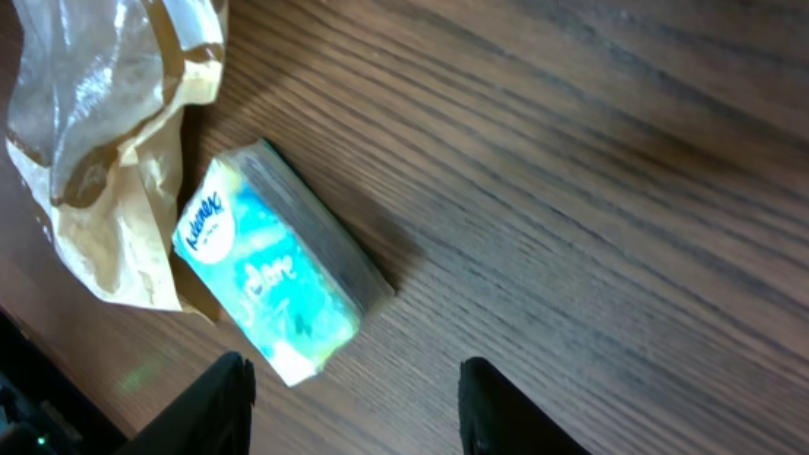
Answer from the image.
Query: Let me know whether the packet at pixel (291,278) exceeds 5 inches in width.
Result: no
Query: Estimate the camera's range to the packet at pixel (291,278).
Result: ~6.0 inches
